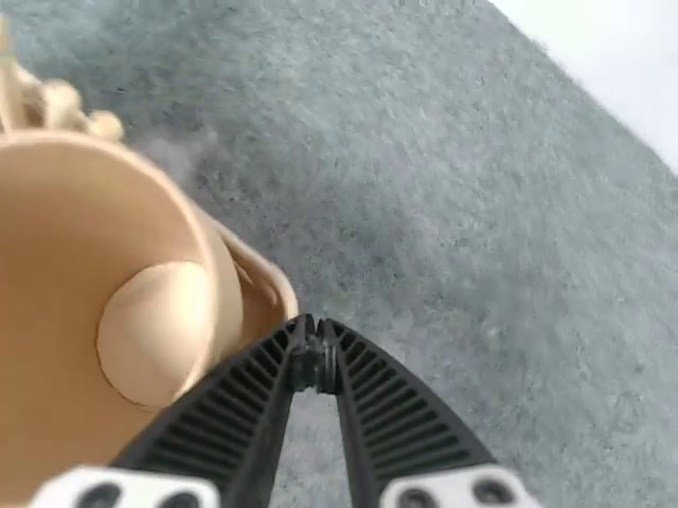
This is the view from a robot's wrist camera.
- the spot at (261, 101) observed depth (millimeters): 319
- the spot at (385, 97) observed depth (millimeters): 337
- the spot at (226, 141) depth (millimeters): 311
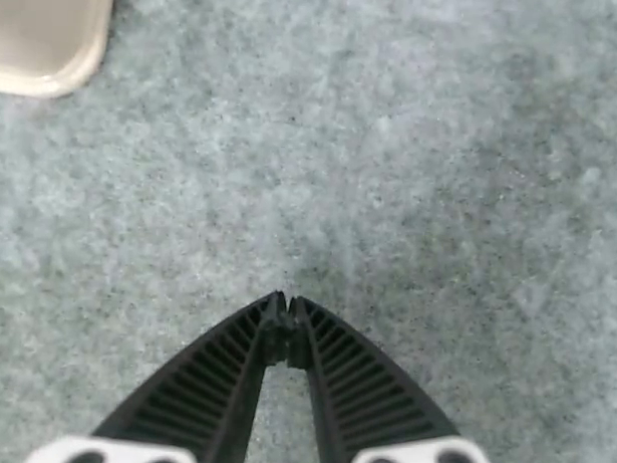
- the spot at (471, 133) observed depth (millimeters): 140
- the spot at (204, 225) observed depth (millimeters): 141
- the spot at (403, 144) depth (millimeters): 140
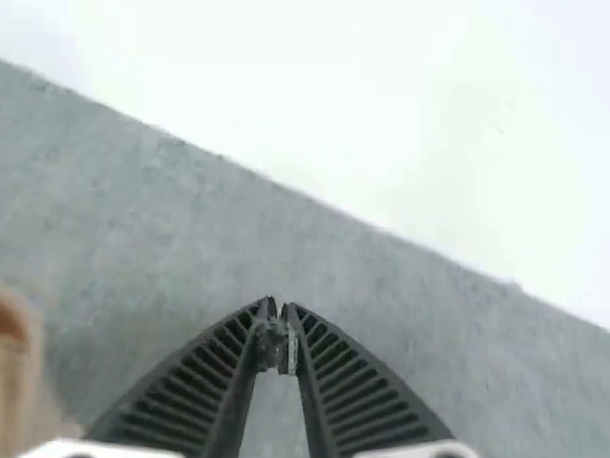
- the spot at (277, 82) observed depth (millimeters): 337
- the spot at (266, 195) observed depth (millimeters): 370
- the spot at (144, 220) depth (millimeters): 327
